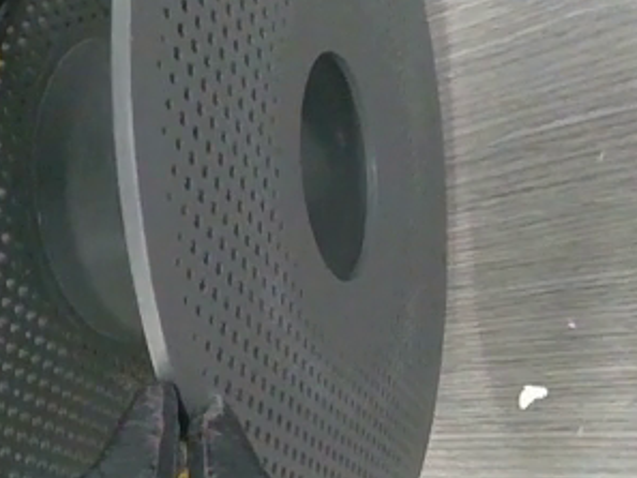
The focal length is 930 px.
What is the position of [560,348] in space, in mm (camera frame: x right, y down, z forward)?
(79, 37, 316)

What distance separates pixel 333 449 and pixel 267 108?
6.7 centimetres

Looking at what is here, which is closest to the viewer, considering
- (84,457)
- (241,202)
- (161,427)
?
(161,427)

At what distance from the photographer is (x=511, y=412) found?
0.322 m

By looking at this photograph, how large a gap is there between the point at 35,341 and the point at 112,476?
4.08 inches

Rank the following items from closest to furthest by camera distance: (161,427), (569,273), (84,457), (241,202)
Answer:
(161,427)
(241,202)
(84,457)
(569,273)

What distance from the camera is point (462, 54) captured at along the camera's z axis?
1.158ft

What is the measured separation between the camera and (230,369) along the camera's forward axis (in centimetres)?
14.8

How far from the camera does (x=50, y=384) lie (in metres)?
0.201

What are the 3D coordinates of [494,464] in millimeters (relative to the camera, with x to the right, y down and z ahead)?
(60, 78, 323)

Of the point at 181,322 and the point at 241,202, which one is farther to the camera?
the point at 241,202

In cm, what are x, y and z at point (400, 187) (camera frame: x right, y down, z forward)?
(1.9, -1.2, 23.2)

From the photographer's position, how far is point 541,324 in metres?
0.321

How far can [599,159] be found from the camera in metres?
0.318

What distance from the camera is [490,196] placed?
1.112 ft

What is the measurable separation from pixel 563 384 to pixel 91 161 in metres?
0.180

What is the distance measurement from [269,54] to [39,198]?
0.066 meters

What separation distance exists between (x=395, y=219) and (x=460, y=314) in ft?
0.391

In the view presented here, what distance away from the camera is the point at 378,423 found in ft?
0.671

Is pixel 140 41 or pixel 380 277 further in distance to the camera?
pixel 380 277

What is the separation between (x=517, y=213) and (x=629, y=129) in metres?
0.044

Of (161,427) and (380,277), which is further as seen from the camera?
(380,277)

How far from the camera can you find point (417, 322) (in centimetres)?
23.3
